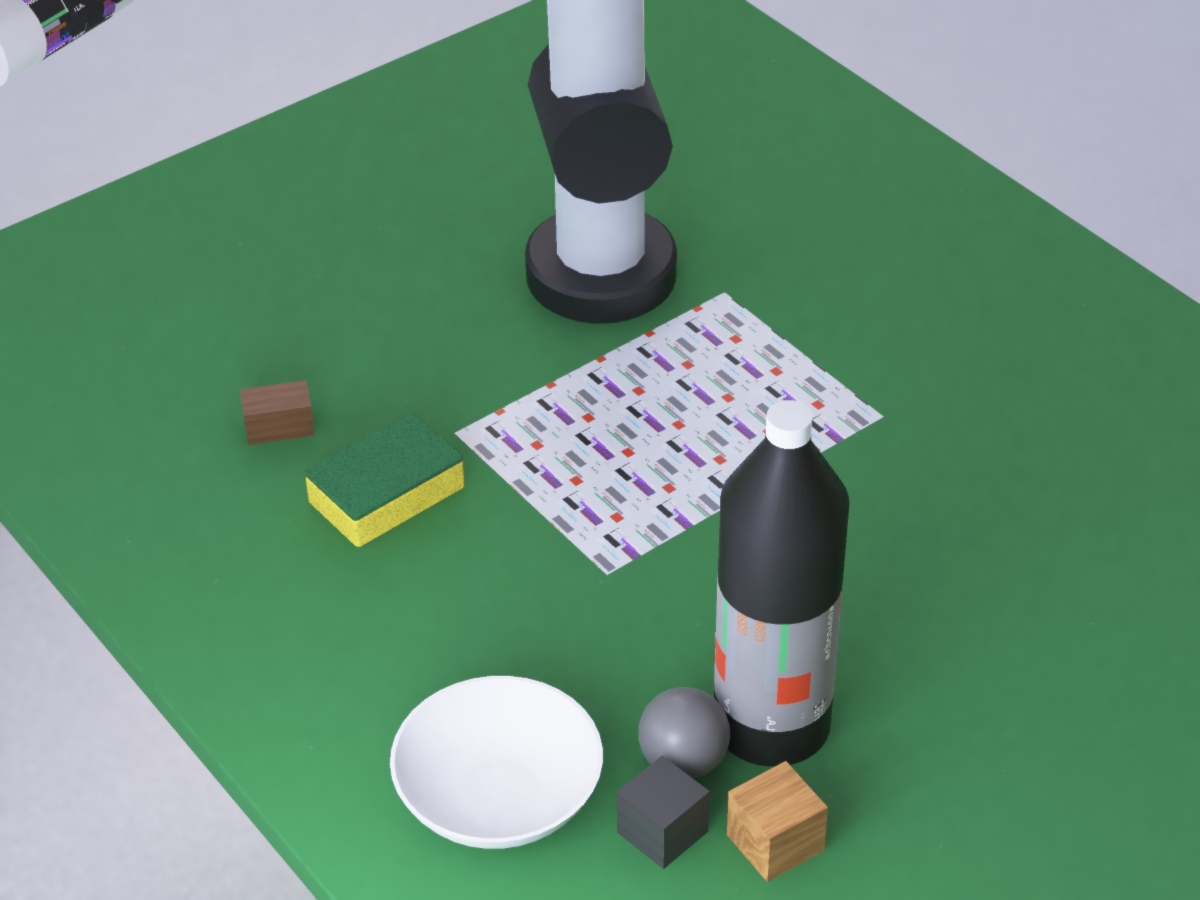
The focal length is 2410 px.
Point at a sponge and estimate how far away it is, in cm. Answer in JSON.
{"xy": [384, 479], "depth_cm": 194.0}
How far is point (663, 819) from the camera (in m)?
1.676
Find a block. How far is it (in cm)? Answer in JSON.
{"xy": [277, 412], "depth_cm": 200.5}
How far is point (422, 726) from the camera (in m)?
1.755
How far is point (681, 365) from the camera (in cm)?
209.0
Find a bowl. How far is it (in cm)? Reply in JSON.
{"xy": [496, 761], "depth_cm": 176.9}
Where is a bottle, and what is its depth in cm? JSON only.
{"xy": [780, 593], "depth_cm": 163.9}
